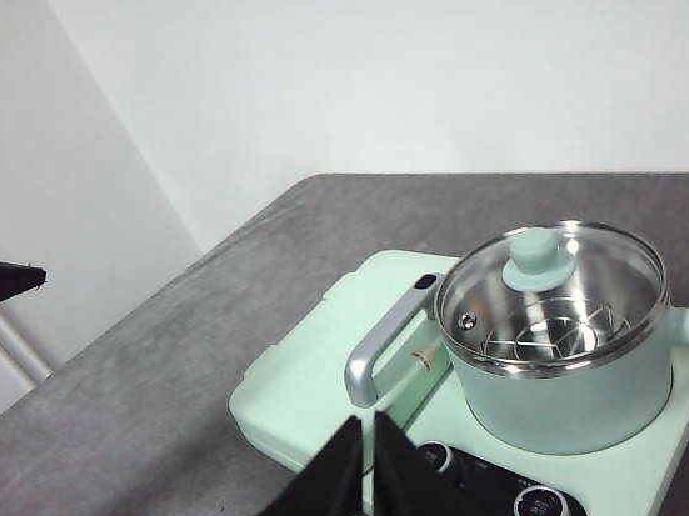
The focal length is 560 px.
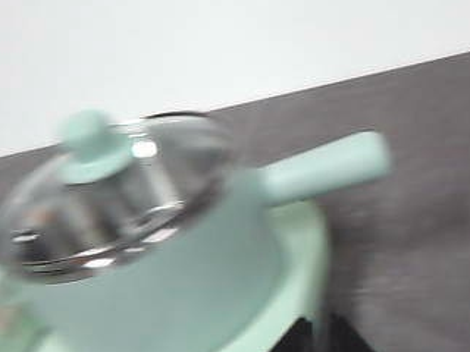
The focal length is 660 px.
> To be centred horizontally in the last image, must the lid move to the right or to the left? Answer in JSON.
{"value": "right"}
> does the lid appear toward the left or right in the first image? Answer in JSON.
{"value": "right"}
